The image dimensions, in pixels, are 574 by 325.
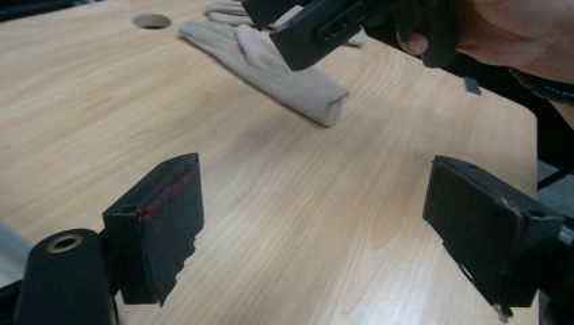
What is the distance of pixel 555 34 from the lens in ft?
0.57

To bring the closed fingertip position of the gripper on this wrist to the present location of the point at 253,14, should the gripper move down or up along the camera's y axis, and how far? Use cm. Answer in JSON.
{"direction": "up", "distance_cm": 11.3}

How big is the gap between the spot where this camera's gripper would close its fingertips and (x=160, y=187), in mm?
58

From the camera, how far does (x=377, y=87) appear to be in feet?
1.30

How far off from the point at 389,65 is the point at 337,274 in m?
0.35

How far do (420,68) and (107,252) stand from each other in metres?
0.49

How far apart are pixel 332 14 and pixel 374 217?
172mm

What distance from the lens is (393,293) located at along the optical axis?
0.21m

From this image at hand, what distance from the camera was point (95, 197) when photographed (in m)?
0.22

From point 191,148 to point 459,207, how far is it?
22.9cm

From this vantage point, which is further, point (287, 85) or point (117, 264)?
point (287, 85)

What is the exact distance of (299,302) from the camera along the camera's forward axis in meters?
0.19

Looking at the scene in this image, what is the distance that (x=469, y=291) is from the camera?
0.22 m

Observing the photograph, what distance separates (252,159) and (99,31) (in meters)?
0.28

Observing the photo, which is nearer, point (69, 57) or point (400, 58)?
point (69, 57)

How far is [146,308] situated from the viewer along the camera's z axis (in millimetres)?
175

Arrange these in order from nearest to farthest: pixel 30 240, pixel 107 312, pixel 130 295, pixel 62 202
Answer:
pixel 107 312
pixel 130 295
pixel 30 240
pixel 62 202

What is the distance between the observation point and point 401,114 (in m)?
0.36

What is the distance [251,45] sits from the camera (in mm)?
371

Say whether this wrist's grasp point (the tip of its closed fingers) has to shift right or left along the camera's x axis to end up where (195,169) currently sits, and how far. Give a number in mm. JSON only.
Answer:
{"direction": "left", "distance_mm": 37}

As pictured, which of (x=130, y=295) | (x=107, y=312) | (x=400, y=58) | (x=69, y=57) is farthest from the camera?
(x=400, y=58)

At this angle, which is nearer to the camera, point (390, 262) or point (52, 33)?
point (390, 262)

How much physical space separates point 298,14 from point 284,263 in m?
0.16

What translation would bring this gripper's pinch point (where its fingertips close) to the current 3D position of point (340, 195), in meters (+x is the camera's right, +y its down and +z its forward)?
(0.038, 0.022, 0.147)

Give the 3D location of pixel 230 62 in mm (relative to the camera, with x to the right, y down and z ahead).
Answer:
(-69, -122, 357)

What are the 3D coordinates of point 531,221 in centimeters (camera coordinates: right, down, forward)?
(5.3, 1.3, 6.3)

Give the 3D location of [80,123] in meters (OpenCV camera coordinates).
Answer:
(-0.185, -0.035, 0.261)
